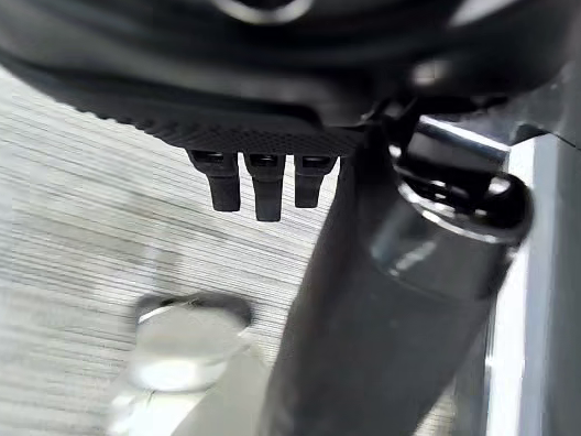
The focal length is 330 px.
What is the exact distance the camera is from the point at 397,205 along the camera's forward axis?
6.7 centimetres

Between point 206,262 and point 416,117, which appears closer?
point 416,117

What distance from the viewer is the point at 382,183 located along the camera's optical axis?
6.9 centimetres

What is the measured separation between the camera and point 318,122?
0.068 metres

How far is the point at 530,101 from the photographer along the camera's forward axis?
0.061m

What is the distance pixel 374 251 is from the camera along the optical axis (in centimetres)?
7.3

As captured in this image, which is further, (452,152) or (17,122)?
(17,122)

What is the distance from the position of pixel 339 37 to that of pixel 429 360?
3.00 inches

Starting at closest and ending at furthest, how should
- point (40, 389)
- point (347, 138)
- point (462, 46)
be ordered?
1. point (462, 46)
2. point (347, 138)
3. point (40, 389)

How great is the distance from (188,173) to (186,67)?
0.547 meters

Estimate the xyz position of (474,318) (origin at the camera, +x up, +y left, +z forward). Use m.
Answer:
(-0.023, -0.043, 0.075)

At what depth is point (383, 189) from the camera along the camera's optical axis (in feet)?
0.227

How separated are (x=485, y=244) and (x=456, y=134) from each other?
23mm

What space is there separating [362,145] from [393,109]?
0.47 inches

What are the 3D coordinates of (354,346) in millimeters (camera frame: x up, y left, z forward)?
(-33, -17, 86)

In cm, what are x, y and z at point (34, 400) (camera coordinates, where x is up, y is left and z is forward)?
(-25.8, 36.1, 49.2)

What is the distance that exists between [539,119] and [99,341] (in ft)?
1.983

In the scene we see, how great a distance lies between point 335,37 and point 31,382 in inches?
24.97

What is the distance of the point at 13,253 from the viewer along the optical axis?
1.639 feet

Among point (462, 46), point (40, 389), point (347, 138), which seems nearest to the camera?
point (462, 46)

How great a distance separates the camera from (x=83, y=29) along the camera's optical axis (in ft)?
0.169

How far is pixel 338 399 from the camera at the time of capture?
0.314ft

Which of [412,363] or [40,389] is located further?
[40,389]
